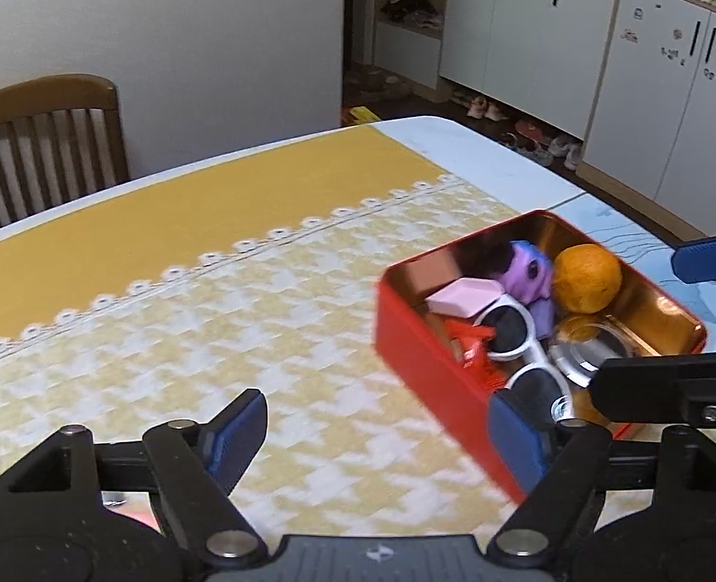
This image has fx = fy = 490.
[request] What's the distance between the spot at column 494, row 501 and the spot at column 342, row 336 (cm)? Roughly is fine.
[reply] 17cm
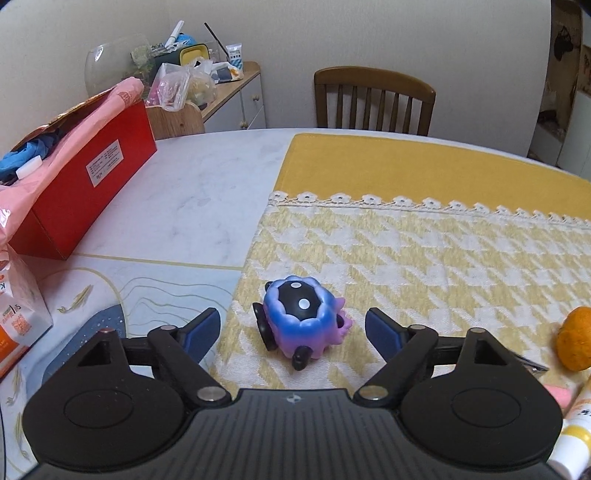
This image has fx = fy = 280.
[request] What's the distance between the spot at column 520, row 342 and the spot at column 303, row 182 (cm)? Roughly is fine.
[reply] 29cm
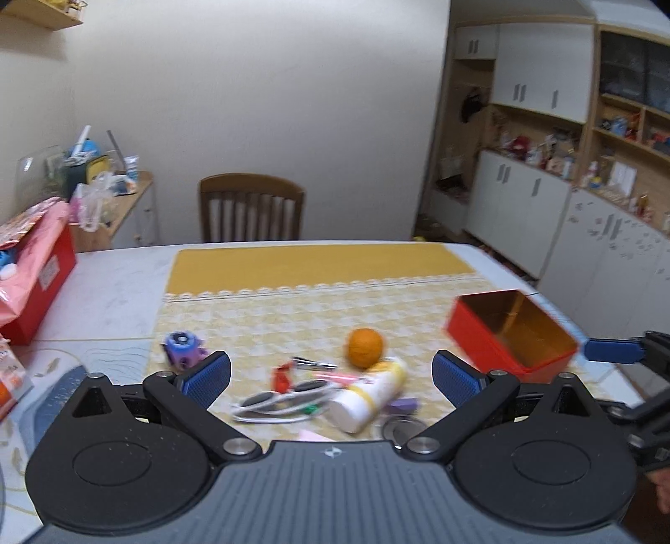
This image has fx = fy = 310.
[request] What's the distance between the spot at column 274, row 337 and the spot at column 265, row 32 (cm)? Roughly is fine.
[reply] 119cm
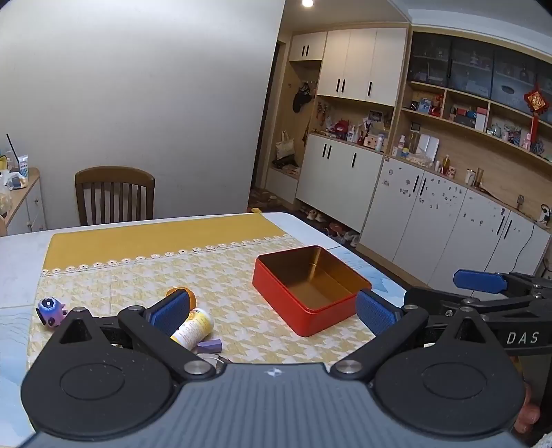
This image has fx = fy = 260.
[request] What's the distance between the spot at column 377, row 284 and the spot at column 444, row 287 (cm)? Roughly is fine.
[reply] 167cm
